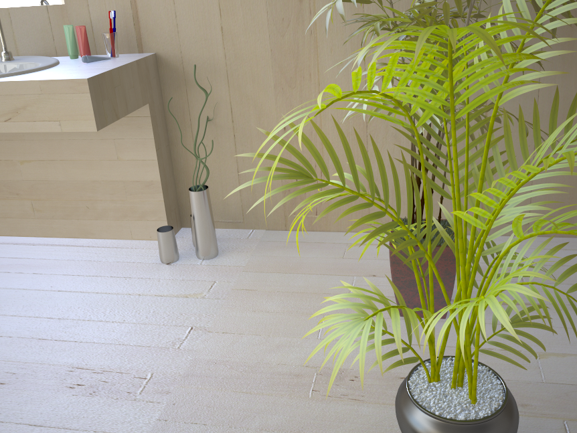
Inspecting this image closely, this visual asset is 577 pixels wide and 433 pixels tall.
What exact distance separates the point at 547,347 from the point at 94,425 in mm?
1258

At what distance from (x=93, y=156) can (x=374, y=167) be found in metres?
1.16

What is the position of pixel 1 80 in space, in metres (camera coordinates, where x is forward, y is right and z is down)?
(1.96, -0.95, -0.45)

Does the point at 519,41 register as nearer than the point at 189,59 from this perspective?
Yes

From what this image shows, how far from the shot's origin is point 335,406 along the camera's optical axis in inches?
61.3

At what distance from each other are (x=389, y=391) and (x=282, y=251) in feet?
2.94

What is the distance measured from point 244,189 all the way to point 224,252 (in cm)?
29

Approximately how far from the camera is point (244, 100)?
2.36 metres

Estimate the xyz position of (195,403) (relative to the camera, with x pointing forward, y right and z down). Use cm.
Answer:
(161, -25, 50)

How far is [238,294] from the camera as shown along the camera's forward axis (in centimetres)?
210

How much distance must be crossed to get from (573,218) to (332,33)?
1167 millimetres

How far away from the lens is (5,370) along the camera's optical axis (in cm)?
181

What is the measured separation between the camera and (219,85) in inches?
92.8

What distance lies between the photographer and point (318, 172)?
7.93ft

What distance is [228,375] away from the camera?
1702 mm

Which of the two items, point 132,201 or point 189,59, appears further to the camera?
point 132,201

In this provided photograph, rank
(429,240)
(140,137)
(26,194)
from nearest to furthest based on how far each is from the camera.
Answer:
(429,240) → (140,137) → (26,194)

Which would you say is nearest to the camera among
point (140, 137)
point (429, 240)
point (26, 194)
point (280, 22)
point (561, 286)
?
point (429, 240)

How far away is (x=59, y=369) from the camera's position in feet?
5.88

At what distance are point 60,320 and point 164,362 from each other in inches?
19.1

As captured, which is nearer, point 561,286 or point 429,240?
point 429,240

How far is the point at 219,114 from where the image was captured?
2.41m

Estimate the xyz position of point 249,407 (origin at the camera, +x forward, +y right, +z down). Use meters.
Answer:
(1.58, -0.10, 0.50)
